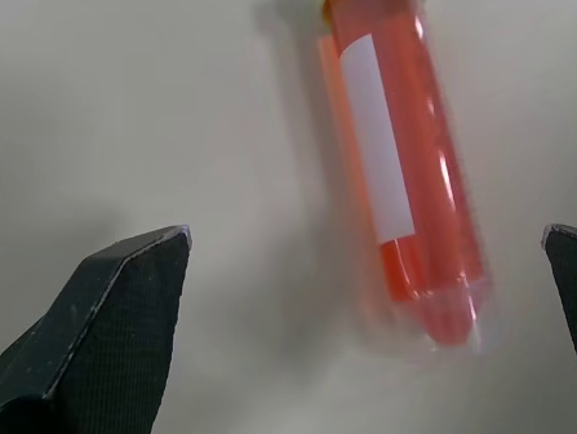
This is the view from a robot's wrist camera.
the red tube seen at (398, 209) distance from viewpoint - 127 millimetres.
depth reading for the surface at (269, 140) - 153 millimetres.
the surface at (251, 109) vs the surface at (369, 423) closest - The surface at (369, 423).
